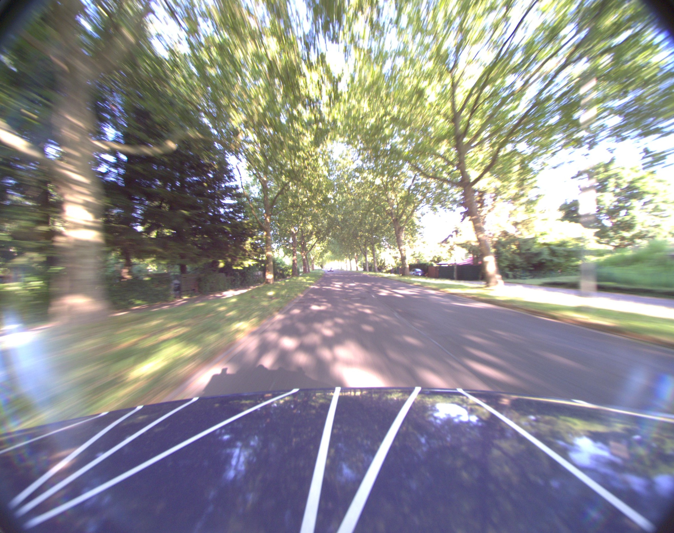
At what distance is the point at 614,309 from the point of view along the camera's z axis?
7.58m

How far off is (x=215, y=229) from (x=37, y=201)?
8.48 metres

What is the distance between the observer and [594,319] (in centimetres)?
589

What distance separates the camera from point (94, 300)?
18.0ft

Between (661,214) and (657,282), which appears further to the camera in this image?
(661,214)

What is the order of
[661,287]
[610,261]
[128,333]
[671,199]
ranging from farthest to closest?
1. [671,199]
2. [610,261]
3. [661,287]
4. [128,333]

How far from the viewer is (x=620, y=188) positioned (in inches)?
1126

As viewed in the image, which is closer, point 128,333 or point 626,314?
point 128,333

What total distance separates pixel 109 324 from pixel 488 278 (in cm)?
1459

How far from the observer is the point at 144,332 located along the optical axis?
18.4 ft

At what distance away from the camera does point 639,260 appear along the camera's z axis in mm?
15645

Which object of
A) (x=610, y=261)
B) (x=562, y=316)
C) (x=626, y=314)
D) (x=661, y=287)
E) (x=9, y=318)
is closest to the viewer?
(x=562, y=316)

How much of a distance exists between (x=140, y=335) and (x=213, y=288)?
16.9m

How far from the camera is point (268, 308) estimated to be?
9036 millimetres

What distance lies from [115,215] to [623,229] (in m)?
50.4

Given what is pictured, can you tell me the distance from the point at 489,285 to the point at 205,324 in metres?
12.6

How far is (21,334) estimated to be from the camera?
7929mm

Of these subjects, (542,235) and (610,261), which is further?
(542,235)

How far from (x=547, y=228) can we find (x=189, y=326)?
30.1 meters

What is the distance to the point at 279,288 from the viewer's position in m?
16.7

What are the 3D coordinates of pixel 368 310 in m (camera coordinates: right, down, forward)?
(1.11, 1.53, 8.69)

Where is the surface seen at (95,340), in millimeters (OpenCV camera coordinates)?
(-5050, 1481, 4922)

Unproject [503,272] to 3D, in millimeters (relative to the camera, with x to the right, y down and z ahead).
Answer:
(16366, 321, 23522)
